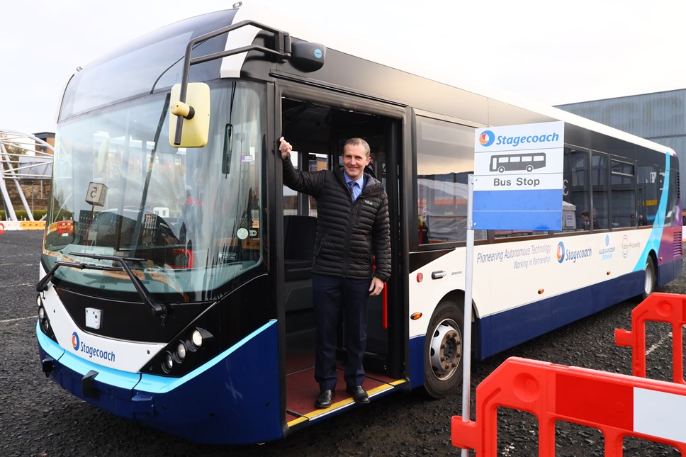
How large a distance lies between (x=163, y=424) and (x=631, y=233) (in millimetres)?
7666

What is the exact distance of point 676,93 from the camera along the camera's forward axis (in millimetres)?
36719

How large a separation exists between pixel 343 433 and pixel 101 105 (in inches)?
112

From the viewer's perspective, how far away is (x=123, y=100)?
3533mm

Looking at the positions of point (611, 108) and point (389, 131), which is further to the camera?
point (611, 108)

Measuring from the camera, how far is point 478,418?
114 inches

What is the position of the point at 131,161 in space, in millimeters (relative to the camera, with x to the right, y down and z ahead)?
(-1314, -414, 3393)

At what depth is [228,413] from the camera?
2986 mm

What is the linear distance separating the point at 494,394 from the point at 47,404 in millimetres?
3660

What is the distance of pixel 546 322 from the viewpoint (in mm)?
6027

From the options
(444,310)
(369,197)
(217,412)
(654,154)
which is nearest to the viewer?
(217,412)

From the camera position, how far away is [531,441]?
3842 mm

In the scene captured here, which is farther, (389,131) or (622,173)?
(622,173)

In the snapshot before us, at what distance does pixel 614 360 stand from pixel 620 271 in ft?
8.50

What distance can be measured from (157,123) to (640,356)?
4.46 m

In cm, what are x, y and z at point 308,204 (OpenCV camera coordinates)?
(-37, -26, 582)

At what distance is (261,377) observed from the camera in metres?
3.06

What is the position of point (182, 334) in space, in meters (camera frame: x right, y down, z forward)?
(-0.89, 0.59, 3.02)

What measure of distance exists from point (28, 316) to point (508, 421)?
6876 mm

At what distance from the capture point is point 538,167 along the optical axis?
3215 mm

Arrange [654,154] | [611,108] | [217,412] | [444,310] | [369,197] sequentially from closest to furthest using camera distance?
[217,412] < [369,197] < [444,310] < [654,154] < [611,108]

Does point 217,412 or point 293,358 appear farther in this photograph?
point 293,358

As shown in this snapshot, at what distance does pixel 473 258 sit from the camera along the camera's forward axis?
492cm
